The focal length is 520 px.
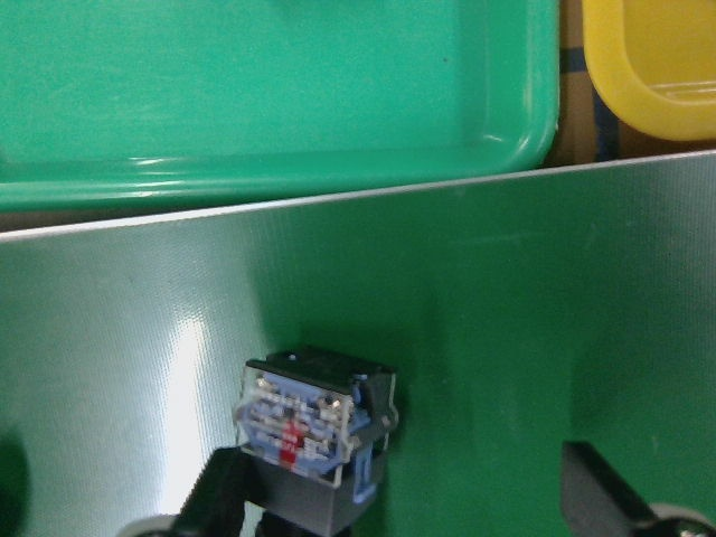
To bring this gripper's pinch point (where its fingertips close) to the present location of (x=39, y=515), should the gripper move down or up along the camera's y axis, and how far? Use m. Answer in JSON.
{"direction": "down", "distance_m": 0.023}

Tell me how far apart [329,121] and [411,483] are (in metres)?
0.14

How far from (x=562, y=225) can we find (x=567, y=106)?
0.09m

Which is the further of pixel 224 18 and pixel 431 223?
pixel 224 18

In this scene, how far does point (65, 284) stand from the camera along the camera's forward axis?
15.8 centimetres

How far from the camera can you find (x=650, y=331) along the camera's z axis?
0.15m

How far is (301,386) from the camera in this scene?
0.443ft

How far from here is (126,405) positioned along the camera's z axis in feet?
0.54

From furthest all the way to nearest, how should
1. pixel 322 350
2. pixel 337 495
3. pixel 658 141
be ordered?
pixel 658 141 > pixel 322 350 > pixel 337 495

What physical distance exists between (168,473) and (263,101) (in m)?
0.15

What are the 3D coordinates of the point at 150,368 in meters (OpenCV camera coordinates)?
(-0.065, 0.031, 0.161)

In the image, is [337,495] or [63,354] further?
[63,354]

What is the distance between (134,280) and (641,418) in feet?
0.52

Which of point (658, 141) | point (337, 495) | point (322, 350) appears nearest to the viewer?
point (337, 495)

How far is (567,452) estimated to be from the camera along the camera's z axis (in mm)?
139

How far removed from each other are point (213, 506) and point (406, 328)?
0.07 meters

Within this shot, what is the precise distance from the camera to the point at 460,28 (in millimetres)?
211

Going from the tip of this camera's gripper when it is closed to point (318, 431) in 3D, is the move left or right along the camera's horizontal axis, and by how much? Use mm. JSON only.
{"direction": "left", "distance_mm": 23}

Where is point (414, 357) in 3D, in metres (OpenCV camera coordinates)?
(0.016, 0.027, 0.157)

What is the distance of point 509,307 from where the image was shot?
0.15 meters

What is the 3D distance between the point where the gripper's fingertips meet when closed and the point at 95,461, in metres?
0.10

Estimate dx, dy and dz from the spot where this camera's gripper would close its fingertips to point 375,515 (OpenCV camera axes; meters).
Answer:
(-0.007, 0.020, 0.003)

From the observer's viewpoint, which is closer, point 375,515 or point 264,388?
point 264,388

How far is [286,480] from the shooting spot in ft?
0.46

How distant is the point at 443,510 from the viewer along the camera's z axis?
163 mm

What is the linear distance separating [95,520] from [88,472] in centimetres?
1.7

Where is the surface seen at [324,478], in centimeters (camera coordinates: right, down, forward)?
(-0.9, 5.4, 13.5)
